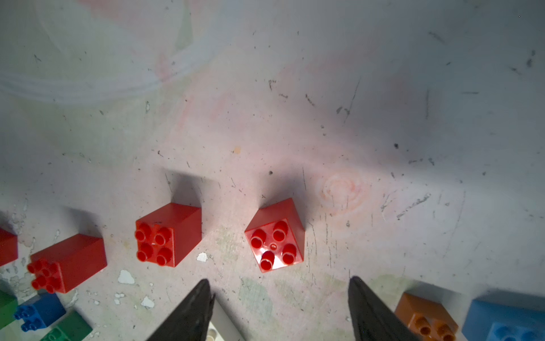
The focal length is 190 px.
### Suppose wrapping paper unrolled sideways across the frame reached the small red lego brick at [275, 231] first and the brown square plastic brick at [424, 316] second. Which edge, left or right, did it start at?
left

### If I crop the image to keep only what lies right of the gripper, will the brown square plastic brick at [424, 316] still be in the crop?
yes

